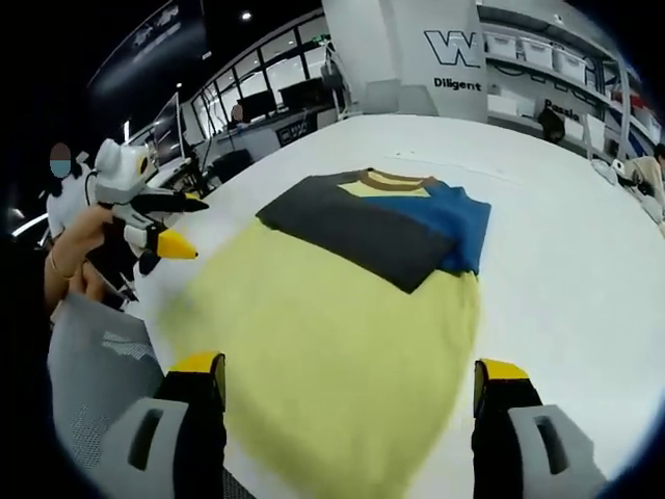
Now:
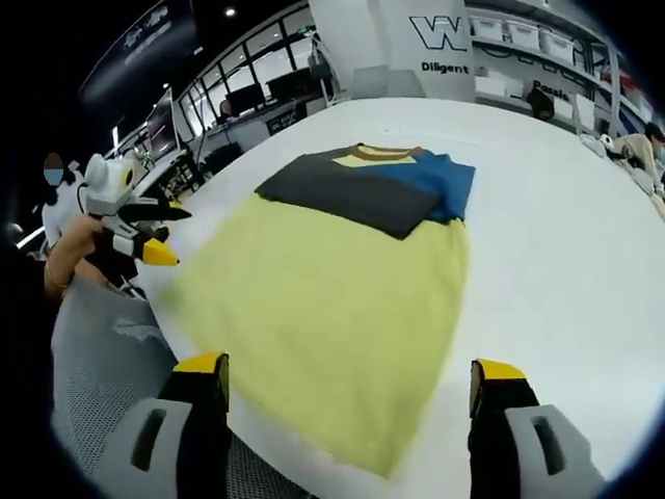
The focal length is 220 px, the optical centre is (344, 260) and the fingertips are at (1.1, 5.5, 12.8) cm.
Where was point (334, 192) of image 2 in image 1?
[339, 227]
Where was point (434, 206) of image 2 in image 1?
[447, 253]
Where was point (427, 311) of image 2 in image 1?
[429, 379]
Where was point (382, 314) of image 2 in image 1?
[383, 379]
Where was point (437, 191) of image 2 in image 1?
[451, 235]
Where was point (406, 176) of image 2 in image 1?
[419, 213]
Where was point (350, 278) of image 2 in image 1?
[352, 335]
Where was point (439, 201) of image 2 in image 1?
[452, 246]
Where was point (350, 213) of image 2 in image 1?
[356, 256]
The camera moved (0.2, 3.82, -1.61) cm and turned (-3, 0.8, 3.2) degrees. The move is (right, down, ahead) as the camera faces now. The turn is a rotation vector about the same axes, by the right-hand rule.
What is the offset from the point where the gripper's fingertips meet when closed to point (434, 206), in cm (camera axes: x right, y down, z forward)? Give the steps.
Same point in image 1: (447, 253)
Lens distortion: too large to triangulate
Estimated depth ≈ 23.5 cm
Right of the camera ≈ 10.5 cm
Down from the camera ≈ -6.3 cm
From the fingertips = (right, down, depth) - fingertips = (10.5, -6.3, 23.5) - (1.1, 5.5, 12.8) = (9.4, -11.8, 10.7) cm
Between the fingers? no
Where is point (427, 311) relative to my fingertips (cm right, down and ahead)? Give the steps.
Same point in image 1: (429, 379)
Lens distortion: too large to triangulate
Estimated depth ≈ 16.4 cm
Right of the camera ≈ 6.6 cm
Down from the camera ≈ 4.1 cm
From the fingertips = (right, down, depth) - fingertips = (6.6, 4.1, 16.4) - (1.1, 5.5, 12.8) = (5.5, -1.4, 3.6) cm
Between the fingers? no
